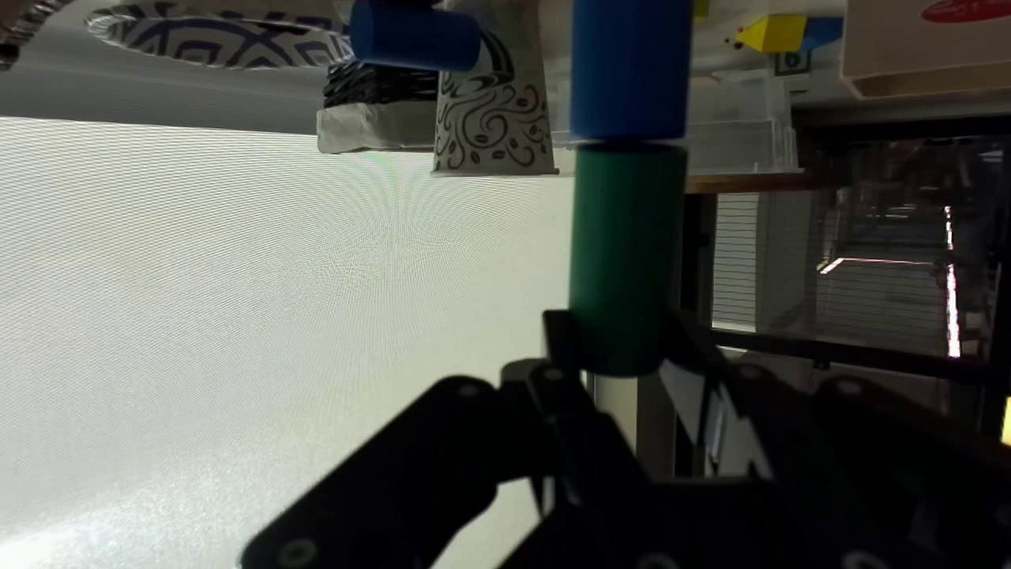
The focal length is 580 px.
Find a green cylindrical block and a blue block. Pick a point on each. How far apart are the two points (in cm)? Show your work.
Green cylindrical block: at (629, 175), depth: about 13.8 cm
Blue block: at (633, 32), depth: about 13.2 cm
Gap in the image plane: about 3.1 cm
Depth gap = 13.8 - 13.2 = 0.6 cm
Total distance = sqrt(gap in the image plane^2 + depth gap^2) = sqrt(3.1^2 + 0.6^2) = 3.2 cm
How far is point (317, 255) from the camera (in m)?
0.732
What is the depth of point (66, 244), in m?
0.535
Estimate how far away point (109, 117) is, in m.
0.543
